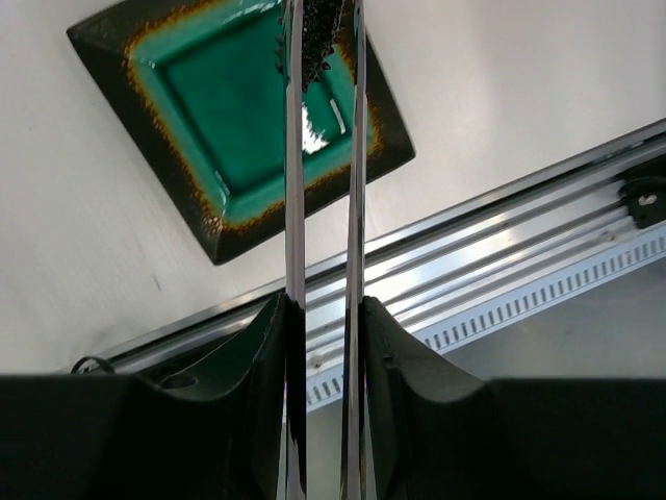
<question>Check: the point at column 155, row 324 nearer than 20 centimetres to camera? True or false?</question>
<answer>false</answer>
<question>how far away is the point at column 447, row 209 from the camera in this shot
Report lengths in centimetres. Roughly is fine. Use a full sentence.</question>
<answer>The point at column 447, row 209 appears at a camera distance of 41 centimetres.</answer>
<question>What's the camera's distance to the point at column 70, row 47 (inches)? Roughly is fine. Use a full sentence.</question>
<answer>Along the camera's viewing axis, the point at column 70, row 47 is 12 inches out.</answer>
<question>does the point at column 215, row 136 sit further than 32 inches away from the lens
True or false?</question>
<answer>false</answer>
